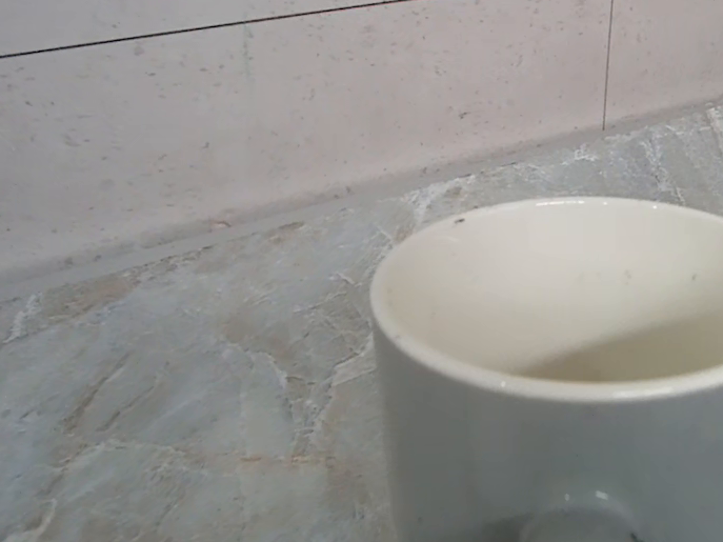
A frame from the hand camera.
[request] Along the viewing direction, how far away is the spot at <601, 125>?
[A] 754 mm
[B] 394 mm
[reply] B
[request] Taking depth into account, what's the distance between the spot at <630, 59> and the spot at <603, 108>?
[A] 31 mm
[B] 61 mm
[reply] A
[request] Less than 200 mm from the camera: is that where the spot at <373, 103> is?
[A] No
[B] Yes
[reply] A
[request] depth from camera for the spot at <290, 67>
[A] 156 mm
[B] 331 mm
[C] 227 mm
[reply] B
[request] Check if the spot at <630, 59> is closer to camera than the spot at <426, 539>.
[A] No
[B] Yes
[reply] A
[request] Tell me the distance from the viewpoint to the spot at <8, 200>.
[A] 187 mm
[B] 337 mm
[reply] B
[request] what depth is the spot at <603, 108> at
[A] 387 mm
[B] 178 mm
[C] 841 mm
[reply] A
